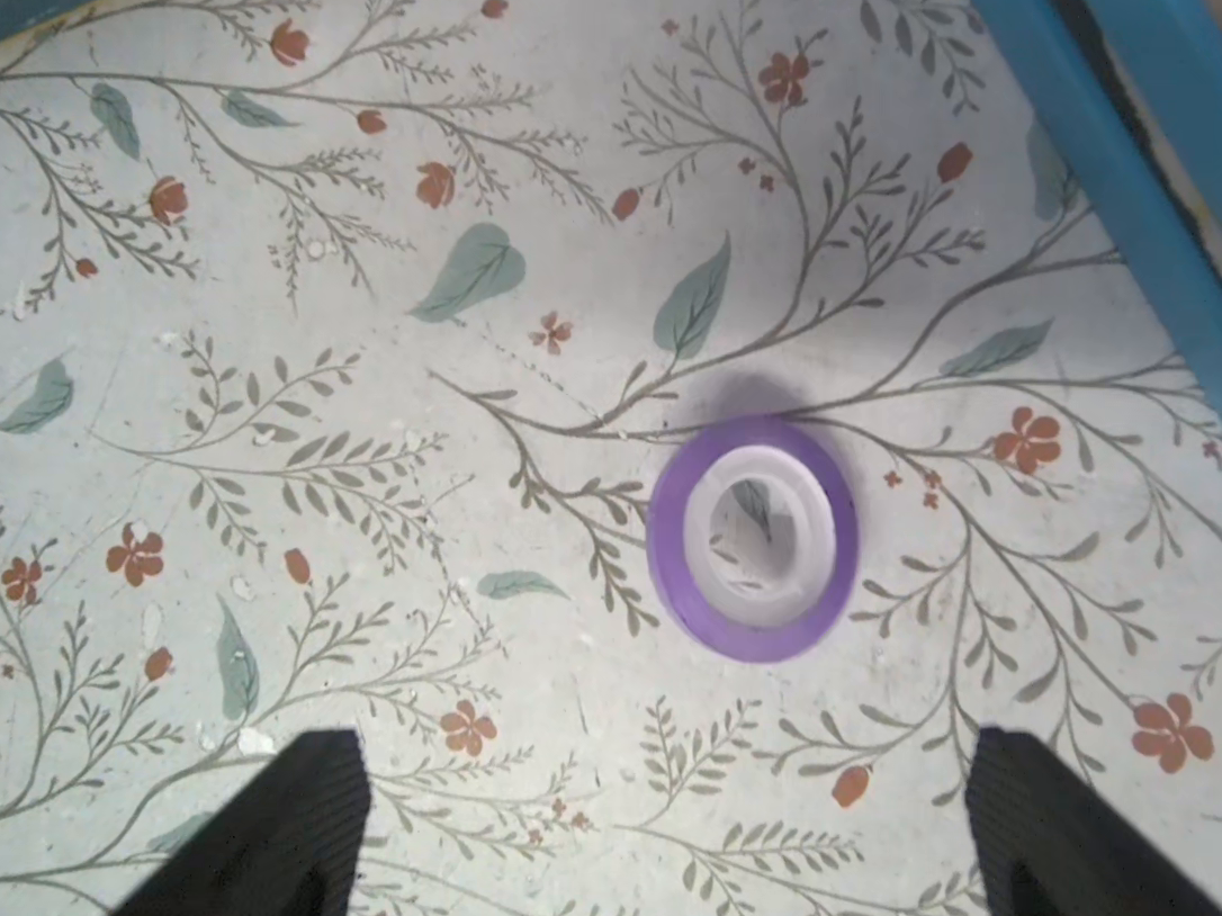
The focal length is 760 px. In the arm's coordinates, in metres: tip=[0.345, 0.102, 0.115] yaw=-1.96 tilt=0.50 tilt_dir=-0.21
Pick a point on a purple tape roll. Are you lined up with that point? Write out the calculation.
Purple tape roll: at (758, 455)
Spot straight below the gripper: (707, 569)
Offset right in the picture ≈ 0.013 m
Offset up in the picture ≈ 0.028 m
Picture right, in the arm's axes = (cos(yaw), sin(yaw)) = (cos(-1.96), sin(-1.96)) = (-0.379, -0.925)
Picture up, in the arm's axes = (-sin(yaw), cos(yaw)) = (0.925, -0.379)
Move = offset right × picture right + offset up × picture up = 0.013 × (-0.379, -0.925) + 0.028 × (0.925, -0.379) = (0.021, -0.023) m
Goal = tip + move = (0.345, 0.102) + (0.021, -0.023) = (0.366, 0.079) m
Distance to move = √(0.021² + (-0.023)²) = 0.031 m
Lined up (within 0.02 m)? 0.031 ≥ 0.02, so no
